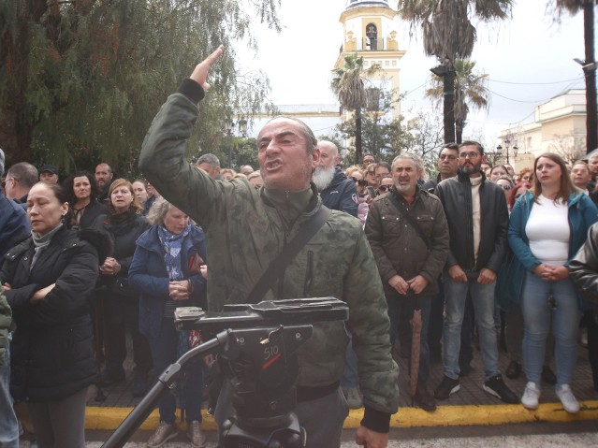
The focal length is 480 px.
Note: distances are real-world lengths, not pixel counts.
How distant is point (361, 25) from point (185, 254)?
222ft

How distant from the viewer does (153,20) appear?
8.76 metres

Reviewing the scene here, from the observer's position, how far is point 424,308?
14.9 ft

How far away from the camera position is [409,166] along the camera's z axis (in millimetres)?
4513

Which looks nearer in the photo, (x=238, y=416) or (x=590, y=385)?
(x=238, y=416)

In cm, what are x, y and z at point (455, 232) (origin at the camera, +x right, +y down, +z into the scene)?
(150, 8, 465)

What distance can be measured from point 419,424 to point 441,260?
4.68 ft

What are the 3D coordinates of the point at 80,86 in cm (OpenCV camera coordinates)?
(-370, -232, 817)

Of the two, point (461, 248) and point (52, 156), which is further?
point (52, 156)

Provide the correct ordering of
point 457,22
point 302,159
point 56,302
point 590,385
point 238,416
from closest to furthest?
point 238,416, point 302,159, point 56,302, point 590,385, point 457,22

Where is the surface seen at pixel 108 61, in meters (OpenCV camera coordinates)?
(-3.21, -2.74, 8.13)

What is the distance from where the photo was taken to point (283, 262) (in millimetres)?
1907

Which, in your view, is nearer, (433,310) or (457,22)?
(433,310)

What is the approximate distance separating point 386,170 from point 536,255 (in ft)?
12.4

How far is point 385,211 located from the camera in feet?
14.7

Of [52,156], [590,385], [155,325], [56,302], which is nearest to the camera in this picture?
[56,302]

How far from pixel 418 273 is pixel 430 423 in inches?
50.3

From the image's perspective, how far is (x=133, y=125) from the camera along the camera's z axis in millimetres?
9372

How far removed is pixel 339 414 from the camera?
206cm

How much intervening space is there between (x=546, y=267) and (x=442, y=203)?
3.57 feet

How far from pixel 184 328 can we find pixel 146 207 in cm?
522

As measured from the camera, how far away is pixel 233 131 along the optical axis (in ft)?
46.5

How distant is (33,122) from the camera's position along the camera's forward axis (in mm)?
8714
